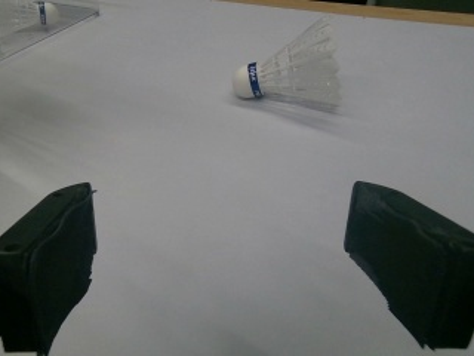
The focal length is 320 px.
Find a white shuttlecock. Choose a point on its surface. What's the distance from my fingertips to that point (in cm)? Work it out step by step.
Where the fingertips would meet: pixel (218, 202), depth ≈ 11.2 cm
White shuttlecock: pixel (295, 76), depth ≈ 22.8 cm
Ahead = object depth − fingertip depth = 22.8 − 11.2 = 11.6 cm
Right of the fingertips ≈ 6.4 cm
Down from the fingertips ≈ -8.1 cm
Distance = √(ahead² + right² + down²) = √(11.6² + 6.4² + (-8.1)²) = 15.5 cm
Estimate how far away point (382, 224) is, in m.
0.08
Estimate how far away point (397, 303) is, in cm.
8.1
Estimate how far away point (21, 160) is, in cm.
22.9
